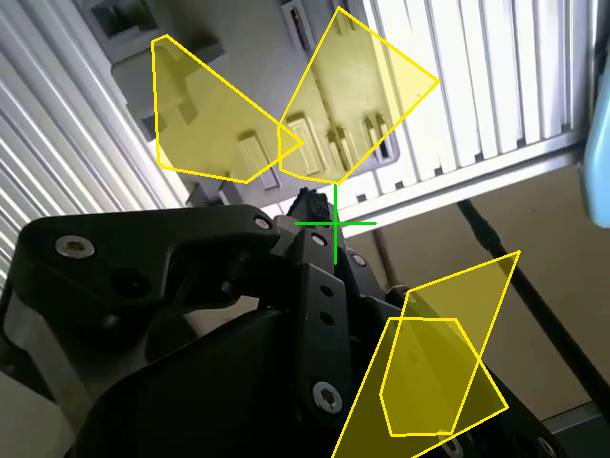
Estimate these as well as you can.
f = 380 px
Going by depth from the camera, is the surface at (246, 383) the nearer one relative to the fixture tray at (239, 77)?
Yes.
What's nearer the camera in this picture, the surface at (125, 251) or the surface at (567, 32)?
surface at (125, 251)
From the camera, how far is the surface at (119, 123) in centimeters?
34.5
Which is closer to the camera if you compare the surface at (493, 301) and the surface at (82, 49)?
surface at (82, 49)
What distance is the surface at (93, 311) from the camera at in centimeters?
6.4
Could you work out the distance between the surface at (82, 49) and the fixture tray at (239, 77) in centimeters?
13.3
